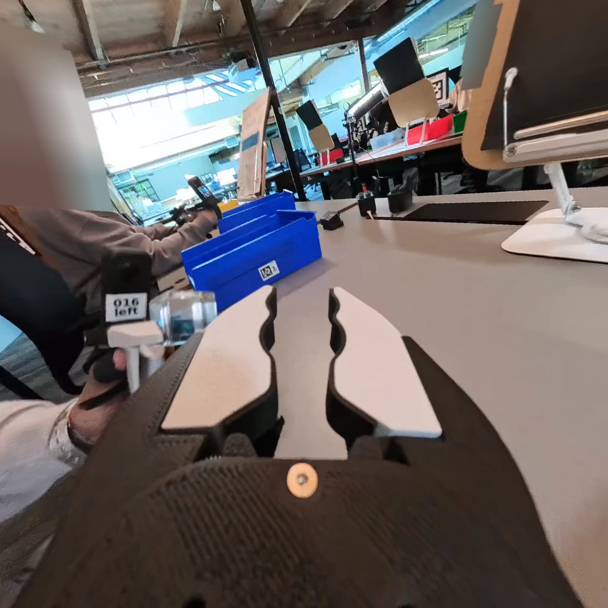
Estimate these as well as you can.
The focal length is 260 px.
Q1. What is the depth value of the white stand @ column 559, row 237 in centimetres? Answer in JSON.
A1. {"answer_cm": 36.1}

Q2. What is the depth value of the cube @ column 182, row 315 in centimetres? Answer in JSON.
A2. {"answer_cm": 18.6}

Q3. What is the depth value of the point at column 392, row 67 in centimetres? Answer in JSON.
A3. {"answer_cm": 159.9}

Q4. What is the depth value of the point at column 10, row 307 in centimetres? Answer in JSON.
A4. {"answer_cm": 80.2}

